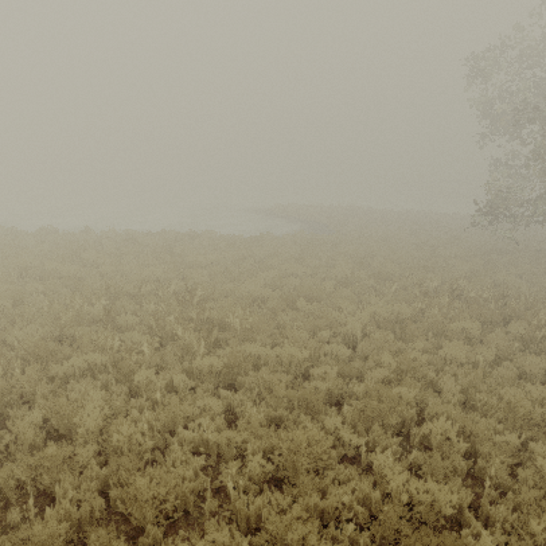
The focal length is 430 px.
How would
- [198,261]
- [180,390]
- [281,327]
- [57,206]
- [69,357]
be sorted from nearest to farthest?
1. [180,390]
2. [69,357]
3. [281,327]
4. [198,261]
5. [57,206]

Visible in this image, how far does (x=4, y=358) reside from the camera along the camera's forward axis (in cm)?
747

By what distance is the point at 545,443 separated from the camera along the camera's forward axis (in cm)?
690

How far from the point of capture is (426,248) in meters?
22.8

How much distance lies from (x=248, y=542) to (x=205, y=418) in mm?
2295

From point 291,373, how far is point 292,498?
3647 millimetres

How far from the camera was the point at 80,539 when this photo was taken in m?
4.27

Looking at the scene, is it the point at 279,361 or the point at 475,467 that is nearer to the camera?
the point at 475,467

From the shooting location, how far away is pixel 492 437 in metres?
6.83

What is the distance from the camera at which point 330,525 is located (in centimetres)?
476

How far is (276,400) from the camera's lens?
7057 mm

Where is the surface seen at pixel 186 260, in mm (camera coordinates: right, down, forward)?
(-3442, -441, 16723)

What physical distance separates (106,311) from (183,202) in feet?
113

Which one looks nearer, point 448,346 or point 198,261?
point 448,346

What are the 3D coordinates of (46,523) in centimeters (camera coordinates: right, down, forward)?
(-245, 271, 415)

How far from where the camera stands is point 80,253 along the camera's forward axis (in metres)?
16.0

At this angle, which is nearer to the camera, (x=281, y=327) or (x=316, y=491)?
(x=316, y=491)

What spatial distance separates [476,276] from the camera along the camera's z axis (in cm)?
1670

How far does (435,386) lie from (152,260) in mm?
10285

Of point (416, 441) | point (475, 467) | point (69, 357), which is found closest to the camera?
point (475, 467)

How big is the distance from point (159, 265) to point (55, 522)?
458 inches

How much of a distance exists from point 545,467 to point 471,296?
357 inches
